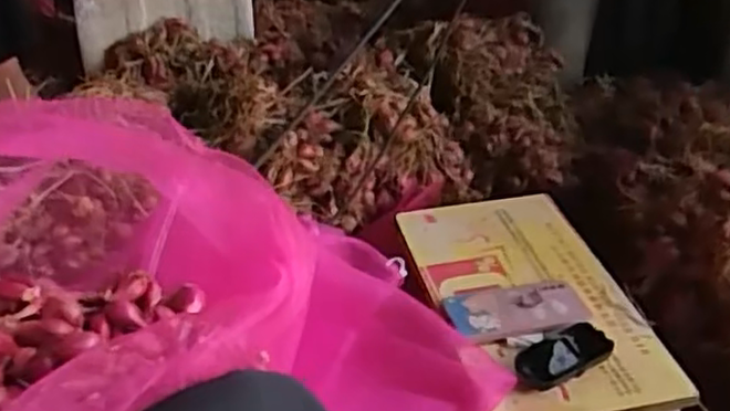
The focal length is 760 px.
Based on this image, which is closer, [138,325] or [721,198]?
[138,325]

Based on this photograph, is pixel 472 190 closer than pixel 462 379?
No

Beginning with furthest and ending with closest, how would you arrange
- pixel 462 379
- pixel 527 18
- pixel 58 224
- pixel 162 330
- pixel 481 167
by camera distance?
pixel 527 18, pixel 481 167, pixel 58 224, pixel 462 379, pixel 162 330

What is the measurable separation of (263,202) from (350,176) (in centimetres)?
72.9

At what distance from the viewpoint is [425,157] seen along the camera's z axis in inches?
49.47

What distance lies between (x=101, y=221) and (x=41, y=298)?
1.549 ft

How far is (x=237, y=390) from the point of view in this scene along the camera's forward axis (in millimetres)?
430

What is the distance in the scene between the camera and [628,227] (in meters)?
1.087

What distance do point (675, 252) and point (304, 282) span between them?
712 mm

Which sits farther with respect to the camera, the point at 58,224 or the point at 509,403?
the point at 58,224

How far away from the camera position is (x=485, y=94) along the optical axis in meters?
1.470

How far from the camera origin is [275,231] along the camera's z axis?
470 mm

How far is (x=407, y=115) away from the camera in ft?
3.983

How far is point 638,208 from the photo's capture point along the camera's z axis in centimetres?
109.1

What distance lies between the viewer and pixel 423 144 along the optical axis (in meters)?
1.252

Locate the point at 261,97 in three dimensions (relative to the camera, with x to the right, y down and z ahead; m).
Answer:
(-0.164, -0.171, 1.200)

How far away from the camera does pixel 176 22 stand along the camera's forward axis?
166.3cm

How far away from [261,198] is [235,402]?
12.6 centimetres

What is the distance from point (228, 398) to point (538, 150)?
95.9 cm

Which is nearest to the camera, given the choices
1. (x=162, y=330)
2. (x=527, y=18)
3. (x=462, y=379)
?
(x=162, y=330)

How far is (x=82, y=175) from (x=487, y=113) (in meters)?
0.716

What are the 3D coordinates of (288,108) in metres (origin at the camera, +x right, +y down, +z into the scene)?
(-0.129, -0.161, 1.266)

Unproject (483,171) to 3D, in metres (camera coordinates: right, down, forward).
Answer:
(0.200, -0.057, 1.302)
